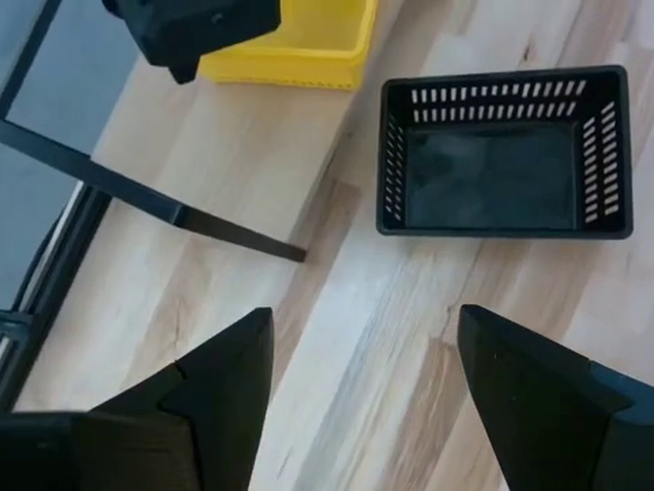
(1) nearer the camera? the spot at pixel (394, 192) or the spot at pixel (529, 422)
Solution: The spot at pixel (529, 422)
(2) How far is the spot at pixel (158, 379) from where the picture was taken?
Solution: Roughly 2.7 in
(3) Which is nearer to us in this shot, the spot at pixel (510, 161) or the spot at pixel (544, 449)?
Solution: The spot at pixel (544, 449)
